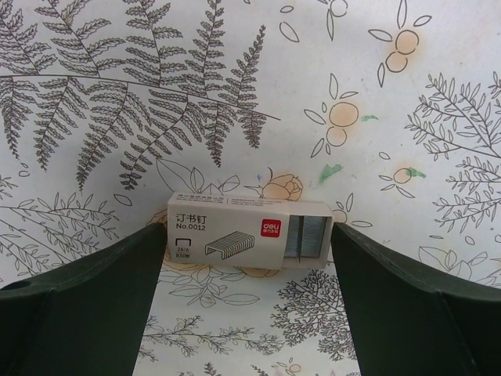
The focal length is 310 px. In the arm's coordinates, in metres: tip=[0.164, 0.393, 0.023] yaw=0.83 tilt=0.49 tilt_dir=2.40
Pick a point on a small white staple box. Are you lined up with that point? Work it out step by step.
Small white staple box: at (213, 229)
Going straight down, the gripper lands at: (247, 230)
Offset right in the picture ≈ -0.015 m
Offset up in the picture ≈ 0.006 m
Picture right, in the arm's axes = (cos(yaw), sin(yaw)) = (cos(0.83), sin(0.83)) = (0.675, 0.738)
Picture up, in the arm's axes = (-sin(yaw), cos(yaw)) = (-0.738, 0.675)
Move = offset right × picture right + offset up × picture up = -0.015 × (0.675, 0.738) + 0.006 × (-0.738, 0.675) = (-0.015, -0.007) m
Target = tip + move = (0.164, 0.393) + (-0.015, -0.007) = (0.149, 0.386) m
Distance to move = √((-0.015)² + (-0.007)²) = 0.017 m
Lined up (within 0.02 m)? 0.017 < 0.02, so yes
